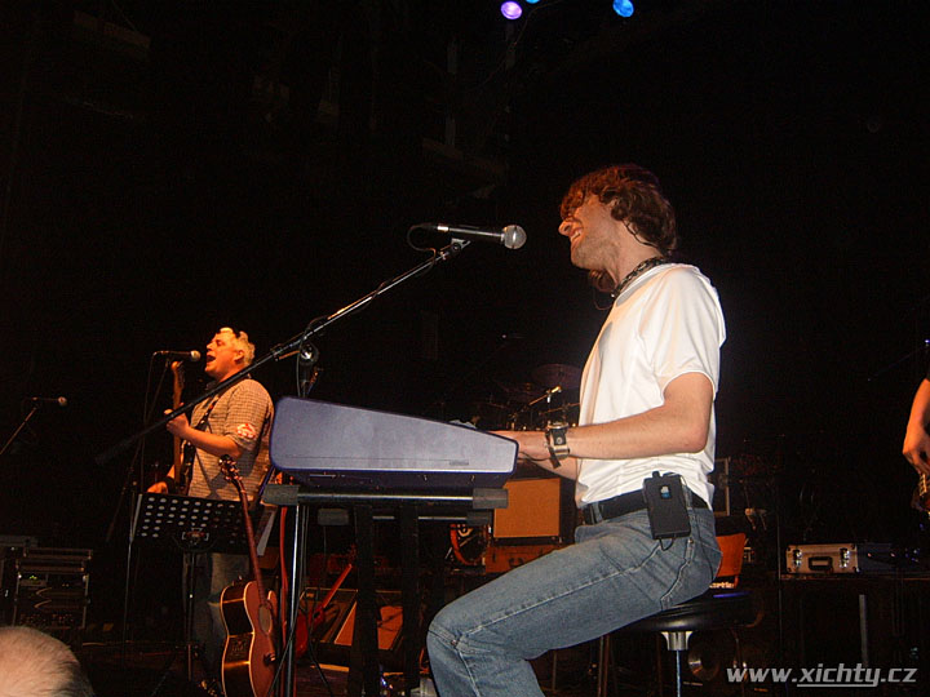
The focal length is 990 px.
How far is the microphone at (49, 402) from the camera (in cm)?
545.0
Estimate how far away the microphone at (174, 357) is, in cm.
498.0
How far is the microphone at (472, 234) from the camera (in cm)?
206.0
